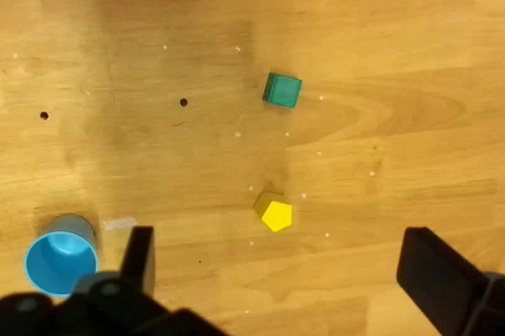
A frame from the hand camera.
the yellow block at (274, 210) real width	3.7 centimetres.
